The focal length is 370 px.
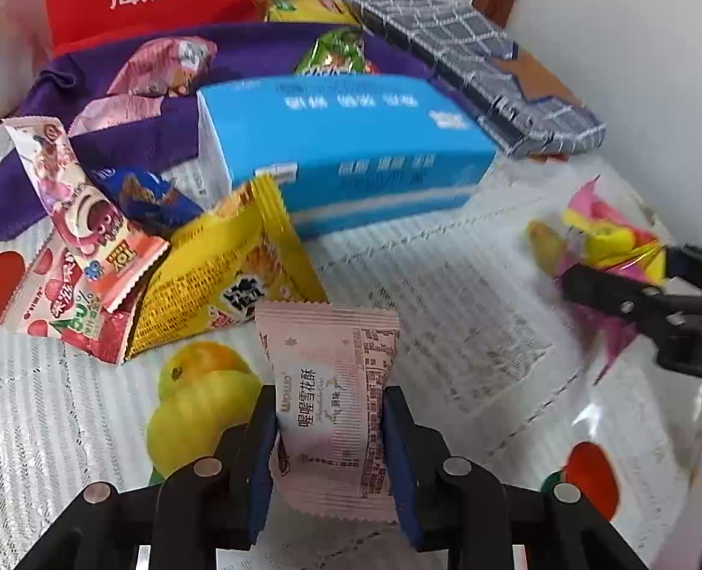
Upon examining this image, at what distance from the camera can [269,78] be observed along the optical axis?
18.3cm

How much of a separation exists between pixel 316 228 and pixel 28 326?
15.4 cm

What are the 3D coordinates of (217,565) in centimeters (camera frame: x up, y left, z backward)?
(-9.8, 4.5, -9.7)

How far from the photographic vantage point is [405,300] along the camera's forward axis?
0.187 m

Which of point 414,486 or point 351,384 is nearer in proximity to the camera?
point 414,486

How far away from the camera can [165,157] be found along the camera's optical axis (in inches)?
7.82

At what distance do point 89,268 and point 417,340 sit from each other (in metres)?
0.151

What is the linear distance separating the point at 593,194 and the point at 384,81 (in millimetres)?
144

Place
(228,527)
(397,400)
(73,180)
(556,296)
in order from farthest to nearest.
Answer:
(556,296)
(73,180)
(397,400)
(228,527)

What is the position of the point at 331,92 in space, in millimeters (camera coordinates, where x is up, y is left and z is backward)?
(104, 9, -182)

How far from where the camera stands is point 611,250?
143 mm

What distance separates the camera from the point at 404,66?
0.311 meters

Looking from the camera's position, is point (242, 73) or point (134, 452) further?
point (242, 73)

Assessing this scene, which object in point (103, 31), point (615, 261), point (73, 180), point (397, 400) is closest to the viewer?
point (397, 400)

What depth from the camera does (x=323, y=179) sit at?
0.532ft

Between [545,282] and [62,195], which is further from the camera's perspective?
[545,282]

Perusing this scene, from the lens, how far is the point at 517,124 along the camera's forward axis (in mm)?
288

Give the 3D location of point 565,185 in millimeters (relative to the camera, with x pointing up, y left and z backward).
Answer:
(99, -211, -313)

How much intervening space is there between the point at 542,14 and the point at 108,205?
0.729 metres

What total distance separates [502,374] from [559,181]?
242mm

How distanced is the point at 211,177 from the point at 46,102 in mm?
183

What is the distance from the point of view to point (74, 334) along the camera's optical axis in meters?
0.123

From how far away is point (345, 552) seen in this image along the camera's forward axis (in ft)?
0.366
